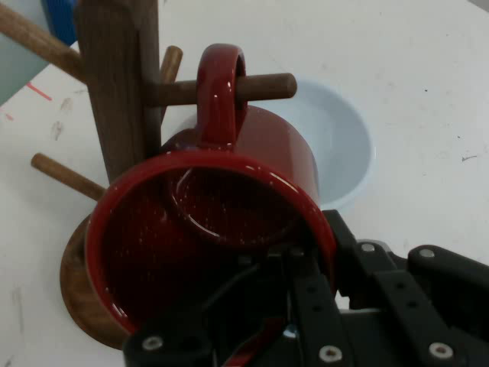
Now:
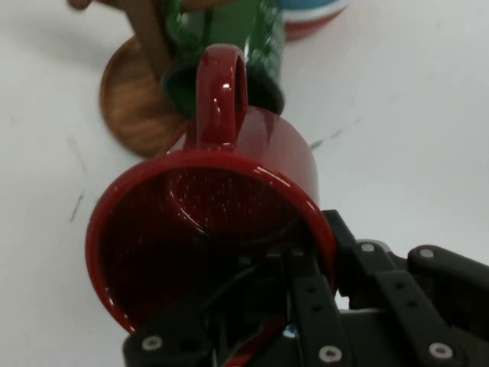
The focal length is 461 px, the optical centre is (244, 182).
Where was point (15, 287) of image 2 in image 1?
out of view
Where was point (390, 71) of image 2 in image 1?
hidden
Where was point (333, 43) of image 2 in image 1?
hidden
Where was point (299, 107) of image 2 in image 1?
hidden
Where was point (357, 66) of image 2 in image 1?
hidden
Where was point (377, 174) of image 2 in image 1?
out of view
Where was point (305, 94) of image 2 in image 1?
hidden
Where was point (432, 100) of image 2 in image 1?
hidden
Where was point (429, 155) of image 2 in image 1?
out of view
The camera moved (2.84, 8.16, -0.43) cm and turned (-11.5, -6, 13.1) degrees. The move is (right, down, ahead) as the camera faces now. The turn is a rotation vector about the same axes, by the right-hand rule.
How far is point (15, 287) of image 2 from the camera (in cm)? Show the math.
In image 1: out of view, so can't triangulate
Depth by eye ≈ 38.3 cm
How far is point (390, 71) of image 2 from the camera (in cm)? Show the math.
In image 1: hidden, so can't triangulate
Depth by eye ≈ 45.4 cm
